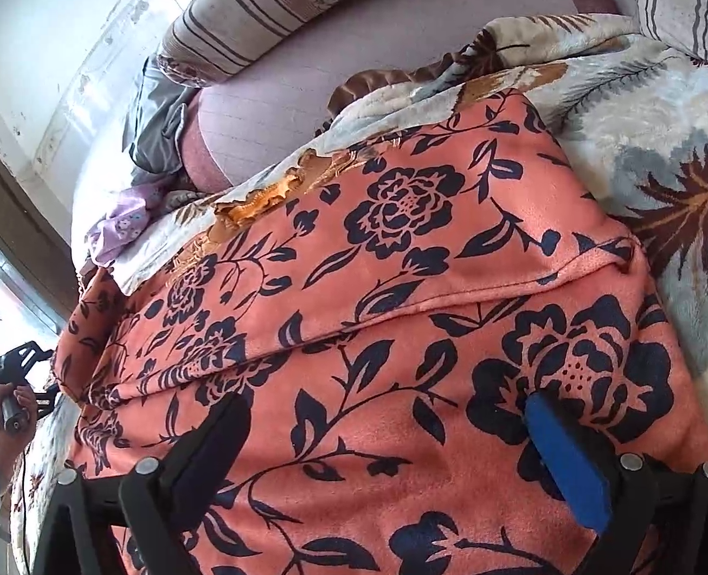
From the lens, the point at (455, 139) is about two hundred four millimetres away.
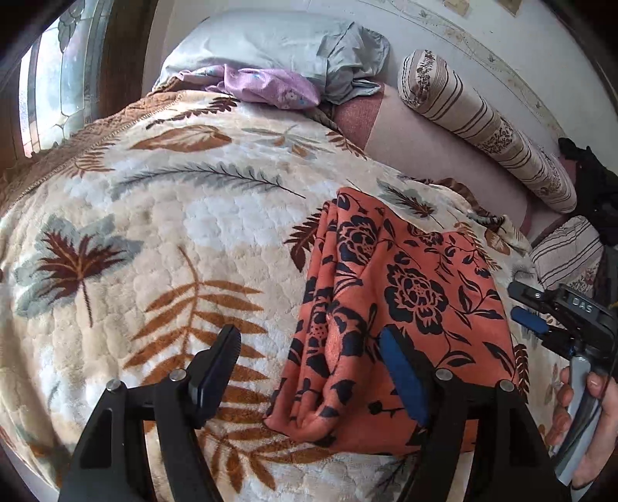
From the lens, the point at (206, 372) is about seventy-three millimetres away.
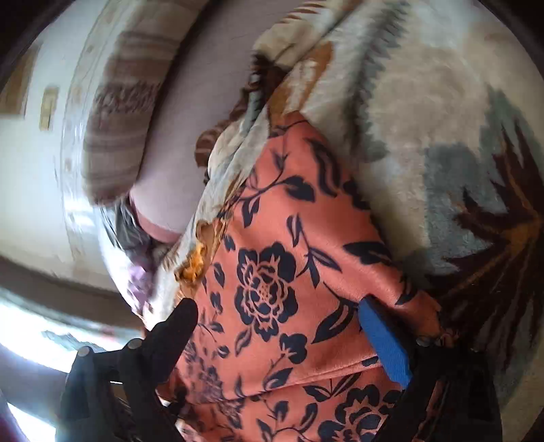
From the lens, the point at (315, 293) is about one hundred nineteen millimetres away.
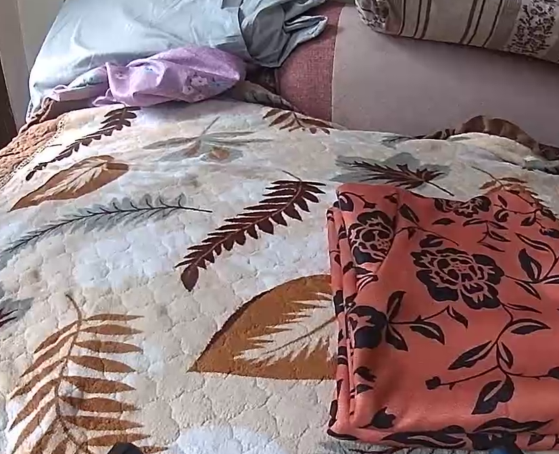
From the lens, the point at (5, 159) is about six hundred six millimetres away.
